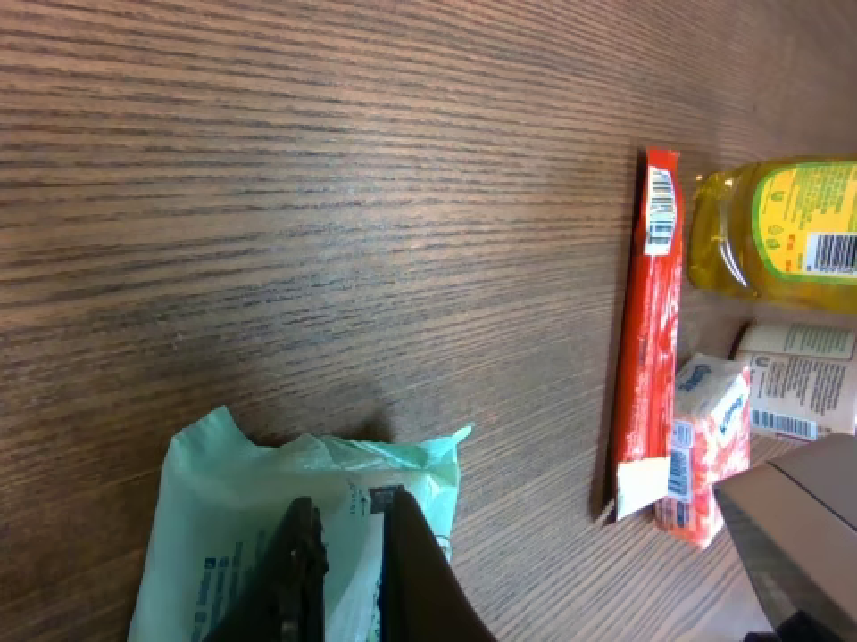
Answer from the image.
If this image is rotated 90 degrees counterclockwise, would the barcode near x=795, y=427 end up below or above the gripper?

above

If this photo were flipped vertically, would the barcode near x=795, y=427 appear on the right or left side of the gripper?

right

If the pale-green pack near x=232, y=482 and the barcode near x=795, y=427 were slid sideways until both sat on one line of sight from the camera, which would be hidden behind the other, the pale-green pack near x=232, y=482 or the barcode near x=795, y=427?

the barcode

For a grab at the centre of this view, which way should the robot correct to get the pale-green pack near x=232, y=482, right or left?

left

